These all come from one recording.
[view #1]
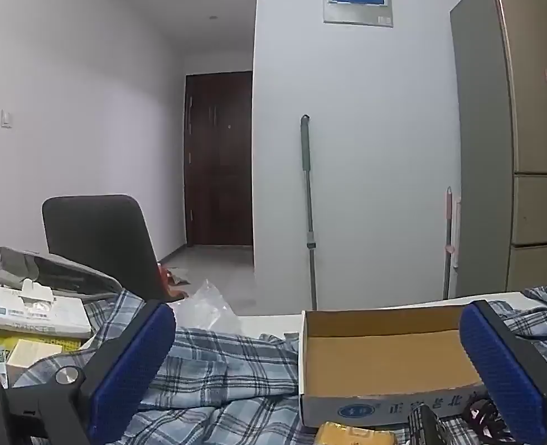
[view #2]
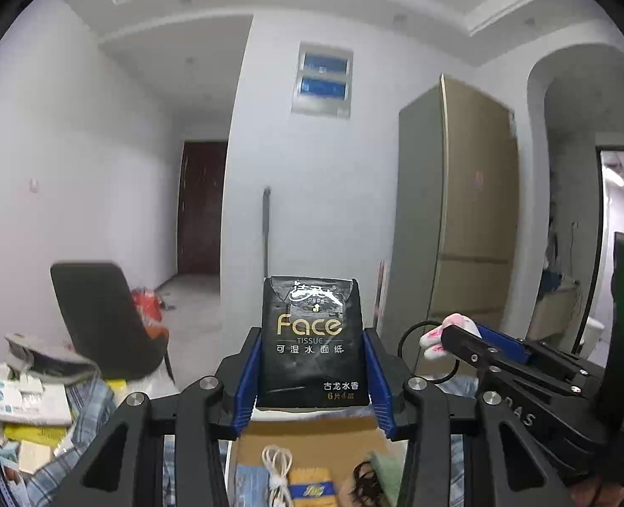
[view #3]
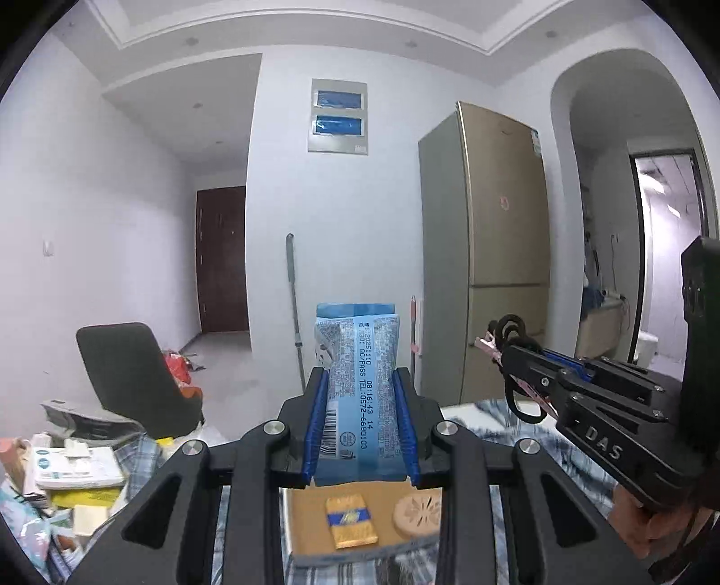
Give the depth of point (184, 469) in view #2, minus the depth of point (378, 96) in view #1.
-1.34 metres
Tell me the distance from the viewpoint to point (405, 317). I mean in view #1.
approximately 0.42 metres
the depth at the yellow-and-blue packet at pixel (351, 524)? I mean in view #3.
approximately 0.26 metres
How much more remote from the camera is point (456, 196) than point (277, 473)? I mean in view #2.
approximately 0.69 metres
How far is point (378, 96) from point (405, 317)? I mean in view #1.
approximately 1.21 metres
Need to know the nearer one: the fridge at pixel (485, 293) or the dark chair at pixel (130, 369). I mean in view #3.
the dark chair
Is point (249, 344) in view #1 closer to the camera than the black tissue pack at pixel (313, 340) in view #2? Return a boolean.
false
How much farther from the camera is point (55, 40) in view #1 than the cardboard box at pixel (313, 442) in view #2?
1.24 metres
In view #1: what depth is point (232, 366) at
approximately 0.33 metres
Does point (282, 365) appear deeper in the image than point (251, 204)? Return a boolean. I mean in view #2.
false
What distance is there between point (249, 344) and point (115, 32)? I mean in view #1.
approximately 2.80 metres
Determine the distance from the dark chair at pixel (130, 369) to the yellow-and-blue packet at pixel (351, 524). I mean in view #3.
approximately 0.83 metres
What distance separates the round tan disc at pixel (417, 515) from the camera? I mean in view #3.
approximately 0.27 metres
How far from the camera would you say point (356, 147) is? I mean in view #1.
approximately 1.42 metres
